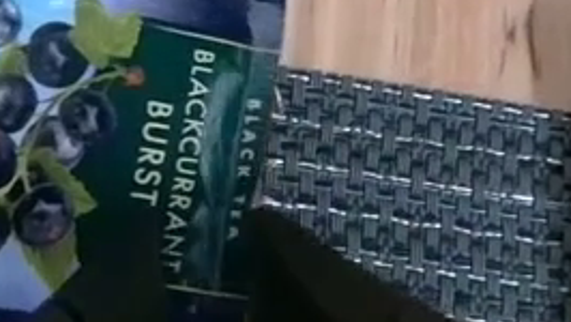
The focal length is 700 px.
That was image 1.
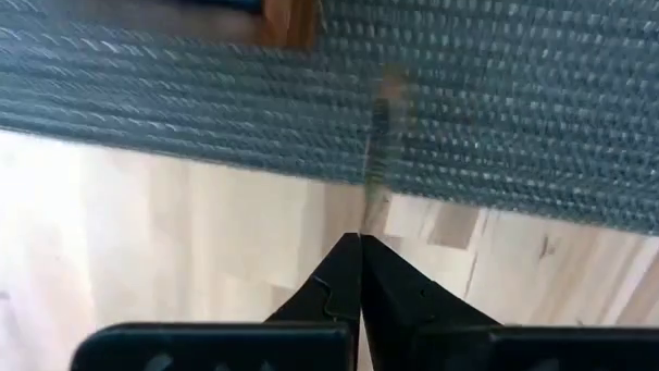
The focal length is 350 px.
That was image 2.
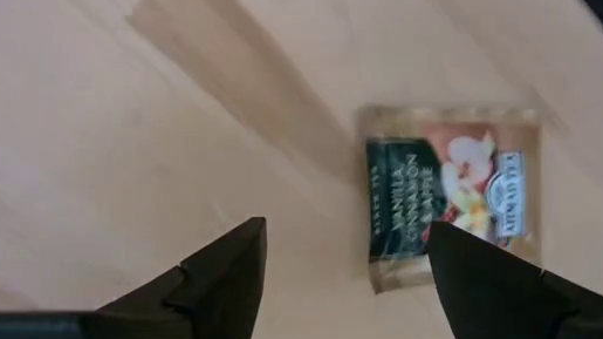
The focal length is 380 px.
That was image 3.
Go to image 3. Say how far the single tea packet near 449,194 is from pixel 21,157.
0.145 metres
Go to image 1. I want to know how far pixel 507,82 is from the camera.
0.132 metres
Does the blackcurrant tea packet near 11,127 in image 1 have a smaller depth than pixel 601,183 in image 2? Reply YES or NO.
YES
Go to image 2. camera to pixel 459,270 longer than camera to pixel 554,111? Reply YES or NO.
YES
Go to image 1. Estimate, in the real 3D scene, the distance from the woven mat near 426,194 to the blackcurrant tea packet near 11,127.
0.070 metres
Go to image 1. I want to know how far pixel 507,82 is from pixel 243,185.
0.052 metres
